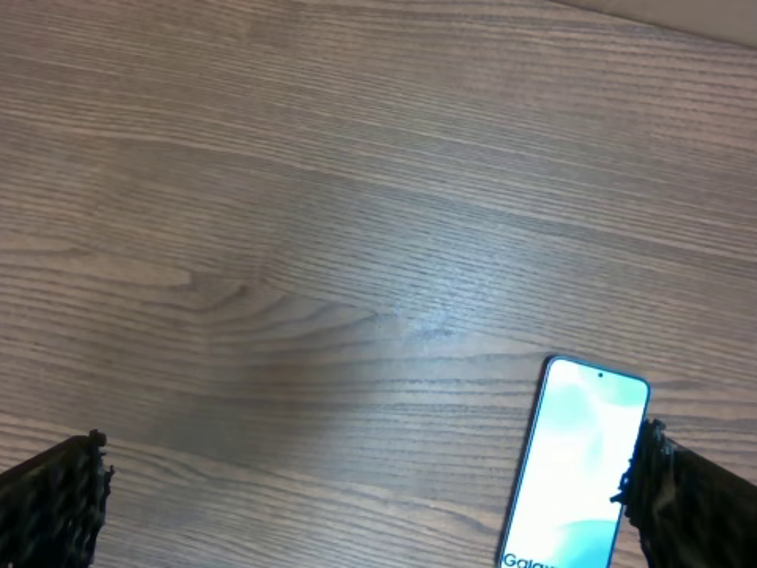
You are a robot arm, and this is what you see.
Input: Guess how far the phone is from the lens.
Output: 35.4 centimetres
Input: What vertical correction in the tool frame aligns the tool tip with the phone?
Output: 23.4 centimetres down
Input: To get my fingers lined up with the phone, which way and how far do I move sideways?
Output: 14.7 centimetres to the right
